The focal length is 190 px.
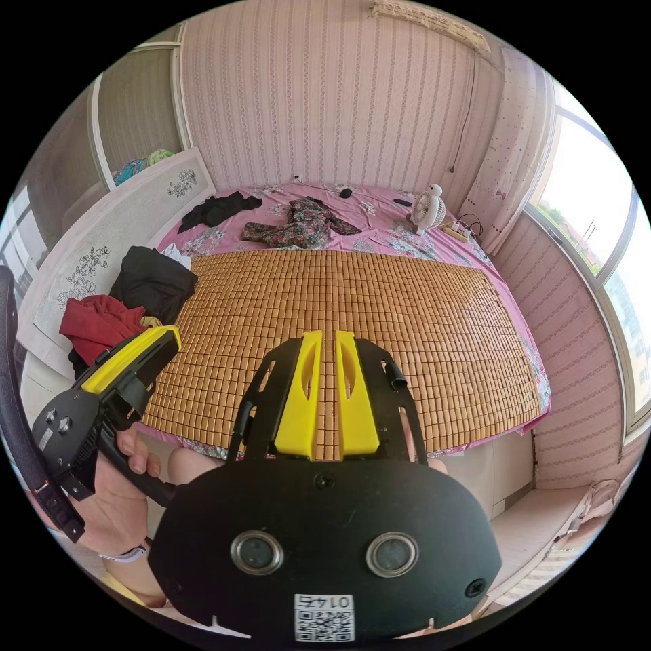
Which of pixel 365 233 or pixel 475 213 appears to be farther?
pixel 475 213

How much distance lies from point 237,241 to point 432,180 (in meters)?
1.804

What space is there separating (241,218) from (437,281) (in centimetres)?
121.4

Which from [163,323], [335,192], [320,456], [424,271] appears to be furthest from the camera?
[335,192]

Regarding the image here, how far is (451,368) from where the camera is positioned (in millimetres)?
542

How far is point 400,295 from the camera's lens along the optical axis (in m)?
0.703

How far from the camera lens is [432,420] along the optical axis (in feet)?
1.500

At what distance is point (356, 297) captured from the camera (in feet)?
2.255

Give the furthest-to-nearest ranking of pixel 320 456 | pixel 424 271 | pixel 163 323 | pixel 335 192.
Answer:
1. pixel 335 192
2. pixel 424 271
3. pixel 163 323
4. pixel 320 456

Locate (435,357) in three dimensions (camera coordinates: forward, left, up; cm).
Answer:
(56.2, -35.8, -8.3)

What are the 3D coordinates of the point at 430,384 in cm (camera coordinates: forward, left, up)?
(51.4, -31.8, -15.8)

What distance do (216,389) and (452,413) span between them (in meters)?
0.704

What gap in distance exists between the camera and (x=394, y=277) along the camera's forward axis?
75.4 cm

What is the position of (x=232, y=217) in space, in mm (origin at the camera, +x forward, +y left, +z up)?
(1062, 625, 773)

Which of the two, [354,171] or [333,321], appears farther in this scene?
[354,171]

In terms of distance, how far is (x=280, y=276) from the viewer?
2.425ft

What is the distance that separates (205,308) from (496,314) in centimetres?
126.4

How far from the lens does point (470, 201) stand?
1325 mm

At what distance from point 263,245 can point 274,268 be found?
8.04 inches

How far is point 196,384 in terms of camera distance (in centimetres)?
49.6

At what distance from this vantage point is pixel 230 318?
62.4 centimetres

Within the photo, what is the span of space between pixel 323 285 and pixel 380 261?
303mm

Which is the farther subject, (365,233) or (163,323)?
(365,233)
